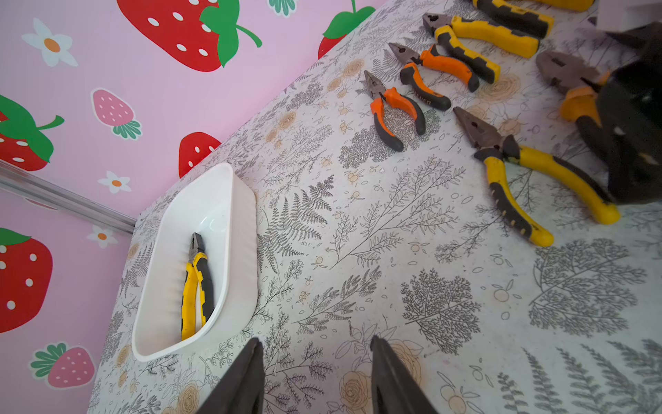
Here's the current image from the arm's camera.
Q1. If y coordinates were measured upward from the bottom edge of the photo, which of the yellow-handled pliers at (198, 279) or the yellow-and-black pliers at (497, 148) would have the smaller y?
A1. The yellow-handled pliers

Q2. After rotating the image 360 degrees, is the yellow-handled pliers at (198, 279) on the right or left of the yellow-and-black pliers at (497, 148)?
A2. Left

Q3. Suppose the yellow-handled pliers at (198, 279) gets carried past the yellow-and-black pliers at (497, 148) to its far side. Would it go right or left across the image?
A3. Right

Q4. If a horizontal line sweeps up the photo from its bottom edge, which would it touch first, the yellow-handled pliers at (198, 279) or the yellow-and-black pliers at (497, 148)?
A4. The yellow-handled pliers

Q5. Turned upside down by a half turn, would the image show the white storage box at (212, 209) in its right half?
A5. Yes

